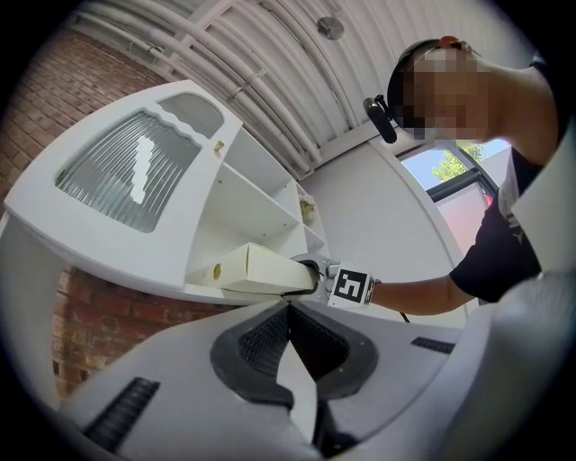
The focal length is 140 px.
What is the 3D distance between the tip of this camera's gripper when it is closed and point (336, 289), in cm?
15.6

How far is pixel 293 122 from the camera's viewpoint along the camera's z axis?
1060 mm

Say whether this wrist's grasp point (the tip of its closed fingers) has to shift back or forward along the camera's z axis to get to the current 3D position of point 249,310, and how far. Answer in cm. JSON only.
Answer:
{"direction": "back", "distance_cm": 2.7}

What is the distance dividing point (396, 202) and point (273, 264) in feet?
4.193

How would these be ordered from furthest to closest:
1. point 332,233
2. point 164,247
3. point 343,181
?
point 343,181, point 332,233, point 164,247

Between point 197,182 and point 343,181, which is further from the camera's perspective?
point 343,181

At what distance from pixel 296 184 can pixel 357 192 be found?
799mm

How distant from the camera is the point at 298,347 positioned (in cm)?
8.7

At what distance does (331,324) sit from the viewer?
6.6 centimetres

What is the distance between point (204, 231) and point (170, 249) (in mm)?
368

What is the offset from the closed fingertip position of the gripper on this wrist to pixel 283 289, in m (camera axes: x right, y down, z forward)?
(-0.018, 0.069, 0.157)

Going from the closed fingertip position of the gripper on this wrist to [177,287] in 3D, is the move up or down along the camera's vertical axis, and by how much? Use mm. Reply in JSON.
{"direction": "down", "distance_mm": 24}

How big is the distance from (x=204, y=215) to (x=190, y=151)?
0.307 metres

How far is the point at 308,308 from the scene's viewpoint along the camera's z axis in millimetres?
90

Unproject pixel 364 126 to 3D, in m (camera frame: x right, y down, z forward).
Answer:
(0.988, -1.363, 1.392)

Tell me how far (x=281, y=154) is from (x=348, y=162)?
2.718 ft

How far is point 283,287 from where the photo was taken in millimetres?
250

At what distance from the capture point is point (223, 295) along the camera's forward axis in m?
0.216

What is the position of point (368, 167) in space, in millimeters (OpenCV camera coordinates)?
(883, -700, 1300)

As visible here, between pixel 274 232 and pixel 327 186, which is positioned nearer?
pixel 274 232

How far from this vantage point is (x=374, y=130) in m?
1.288

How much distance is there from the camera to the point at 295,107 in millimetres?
1248

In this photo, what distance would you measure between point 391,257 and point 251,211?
104.3cm

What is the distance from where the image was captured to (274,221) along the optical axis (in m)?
0.608

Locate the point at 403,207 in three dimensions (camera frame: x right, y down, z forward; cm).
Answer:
(97.9, -19.3, 94.9)

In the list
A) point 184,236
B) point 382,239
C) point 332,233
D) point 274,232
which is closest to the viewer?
point 184,236
